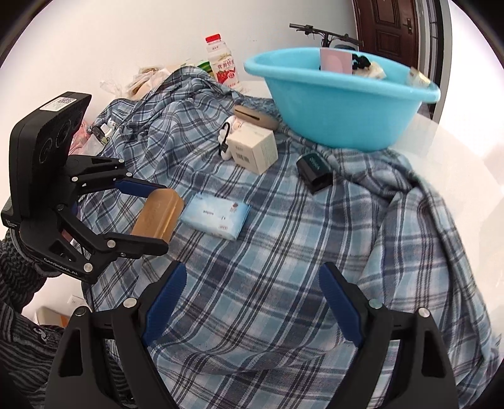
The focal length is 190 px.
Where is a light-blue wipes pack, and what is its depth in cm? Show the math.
Position in the image: (216, 215)
Endpoints: (208, 233), (219, 197)
Apparent size = √((219 − 208)² + (233 − 197)²) = 38 px
Real size ≈ 4.5 cm
Distance = focal length × real size ÷ apparent size = 190 × 4.5 ÷ 38 = 22.5 cm
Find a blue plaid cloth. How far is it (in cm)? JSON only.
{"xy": [283, 267], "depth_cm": 18.6}
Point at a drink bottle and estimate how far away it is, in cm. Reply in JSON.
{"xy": [222, 66], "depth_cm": 39.9}
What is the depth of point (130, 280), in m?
0.218
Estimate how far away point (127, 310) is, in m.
0.062
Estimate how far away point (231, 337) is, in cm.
15.7
